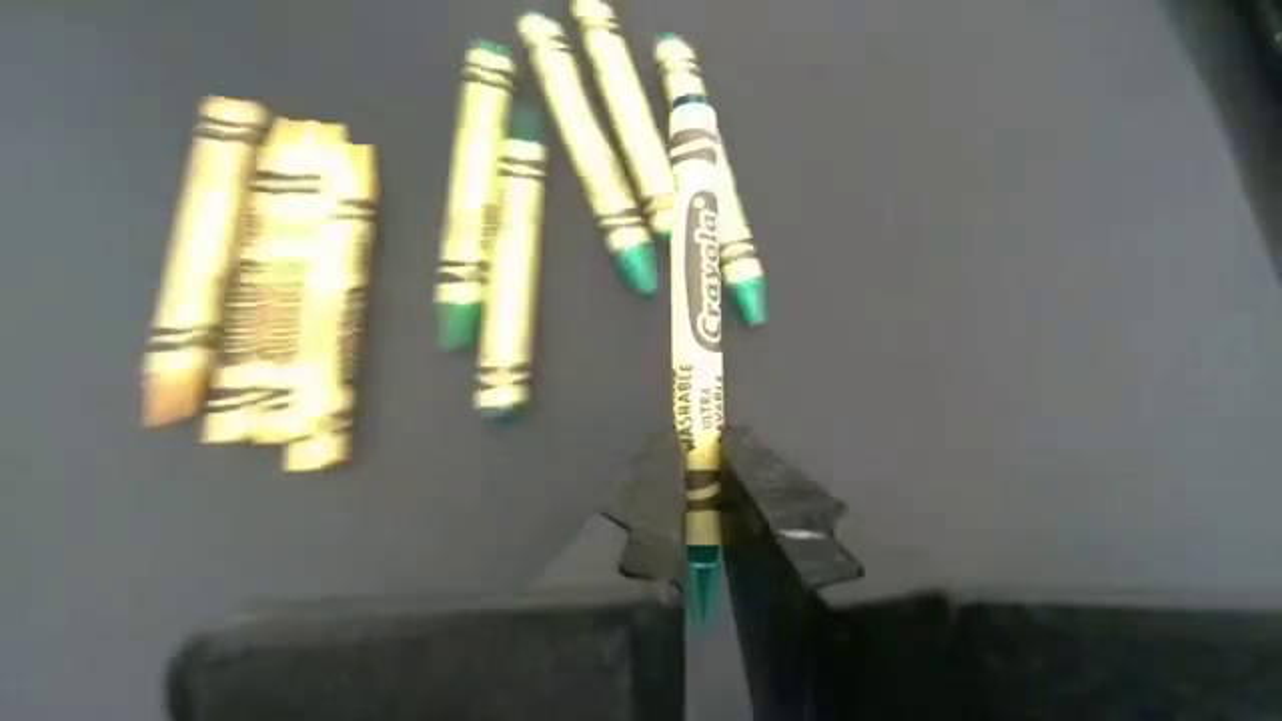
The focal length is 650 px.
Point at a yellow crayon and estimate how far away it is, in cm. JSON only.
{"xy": [233, 119], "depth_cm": 18.7}
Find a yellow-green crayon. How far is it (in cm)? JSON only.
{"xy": [487, 61], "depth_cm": 19.5}
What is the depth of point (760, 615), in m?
0.079
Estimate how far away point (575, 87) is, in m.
0.194
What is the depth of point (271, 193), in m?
0.183
